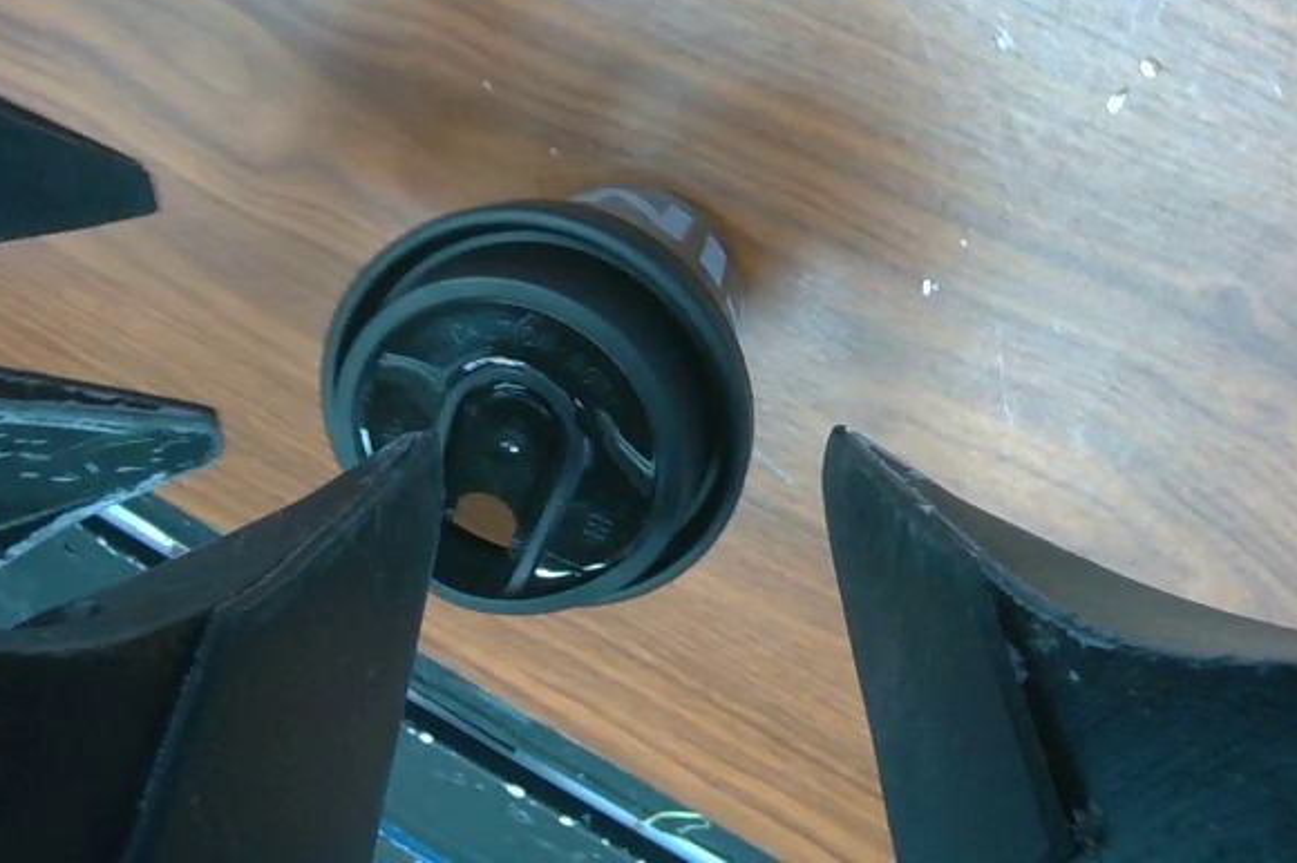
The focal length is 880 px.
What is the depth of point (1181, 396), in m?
0.236
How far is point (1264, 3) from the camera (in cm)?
20.1
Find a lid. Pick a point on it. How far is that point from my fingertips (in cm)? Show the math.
Where the fingertips would meet: at (628, 446), depth ≈ 14.9 cm
Lid: at (542, 428), depth ≈ 16.5 cm
Forward = object depth − fingertip depth = 16.5 − 14.9 = 1.6 cm
Right of the fingertips ≈ -1.6 cm
Down from the fingertips ≈ -0.1 cm
Straight-line distance = √(forward² + right² + down²) = √(1.6² + (-1.6)² + (-0.1)²) = 2.3 cm
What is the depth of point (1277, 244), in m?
0.218
